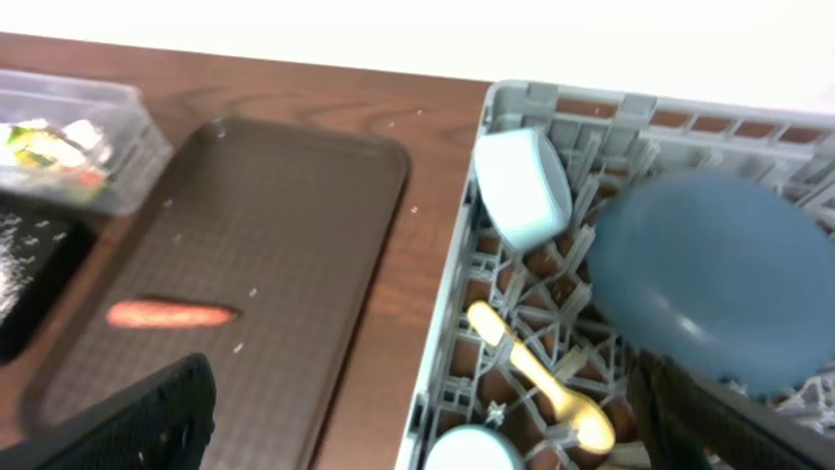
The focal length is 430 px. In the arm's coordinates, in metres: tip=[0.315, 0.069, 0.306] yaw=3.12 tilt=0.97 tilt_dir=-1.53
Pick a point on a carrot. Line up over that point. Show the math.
Carrot: pixel (135, 313)
Spot straight below the gripper: (444, 453)
Error right in the picture: about -0.314 m
Error up in the picture: about 0.129 m
Picture right, in the arm's axes = (cos(yaw), sin(yaw)) = (cos(3.12), sin(3.12)) = (-1.000, 0.022)
Picture up, in the arm's axes = (-sin(yaw), cos(yaw)) = (-0.022, -1.000)
Move = error right * picture right + error up * picture up = -0.314 * (-1.000, 0.022) + 0.129 * (-0.022, -1.000) = (0.311, -0.136) m
New position = tip + move = (0.315, 0.069) + (0.311, -0.136) = (0.626, -0.067) m
Length of the move = sqrt(0.311^2 + (-0.136)^2) = 0.339 m
Lined up before moving (within 0.02 m)? 0.339 >= 0.02, so no
